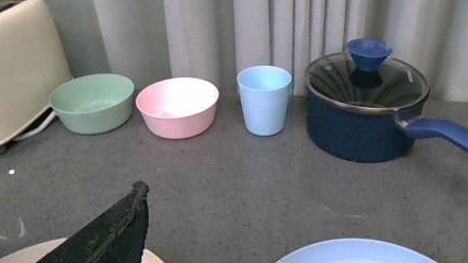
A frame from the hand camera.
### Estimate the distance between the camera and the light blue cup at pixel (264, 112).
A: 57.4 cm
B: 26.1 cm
A

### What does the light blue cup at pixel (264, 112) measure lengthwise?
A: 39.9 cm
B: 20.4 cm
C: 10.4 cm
C

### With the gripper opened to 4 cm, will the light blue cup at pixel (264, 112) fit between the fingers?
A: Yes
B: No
B

